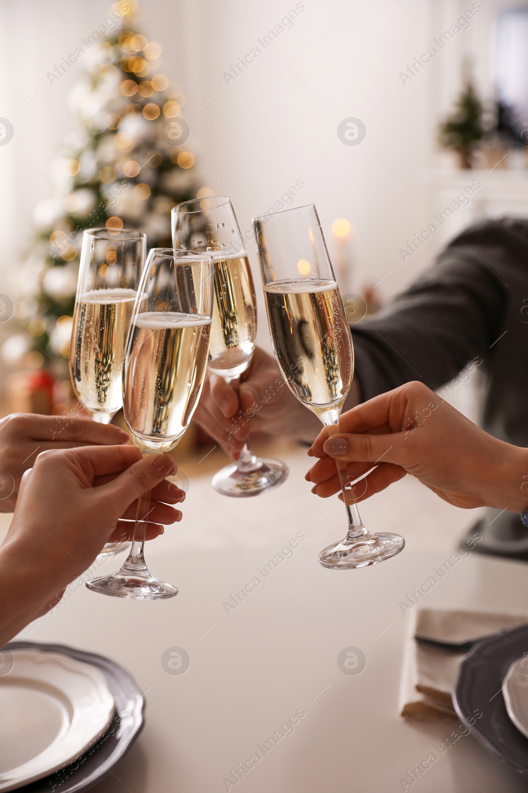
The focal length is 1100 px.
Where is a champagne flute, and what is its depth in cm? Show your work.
Location: (316, 353)
Edge pixels: (281, 213), (363, 565)
Size in pixels = √((363 - 281)² + (565 - 213)²) = 361 px
Physical size ≈ 22.0 cm
Depth = focal length × physical size / size in pixels = 1100 × 22.0 / 361 = 67.0 cm
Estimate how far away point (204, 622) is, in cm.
78.2
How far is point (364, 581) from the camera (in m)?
0.828
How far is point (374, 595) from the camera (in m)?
0.810
